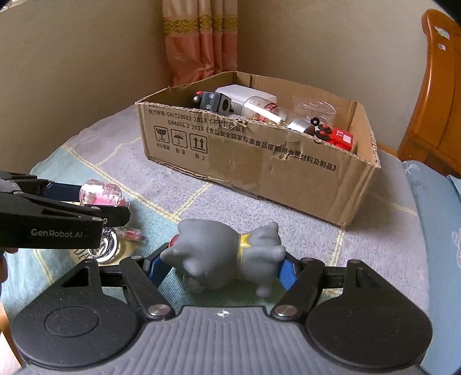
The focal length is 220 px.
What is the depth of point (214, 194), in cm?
22.2
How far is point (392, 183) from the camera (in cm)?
25.1
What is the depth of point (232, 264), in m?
0.117
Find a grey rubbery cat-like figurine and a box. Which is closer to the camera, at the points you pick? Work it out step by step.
Grey rubbery cat-like figurine: at (212, 255), depth ≈ 11.2 cm
Box: at (284, 166), depth ≈ 17.7 cm
Depths: 11.2 < 17.7
Answer: grey rubbery cat-like figurine
